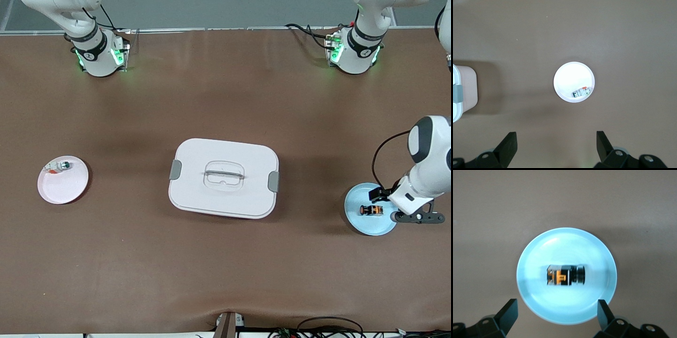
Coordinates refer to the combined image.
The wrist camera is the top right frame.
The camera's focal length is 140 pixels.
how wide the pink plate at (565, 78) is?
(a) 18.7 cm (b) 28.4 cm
a
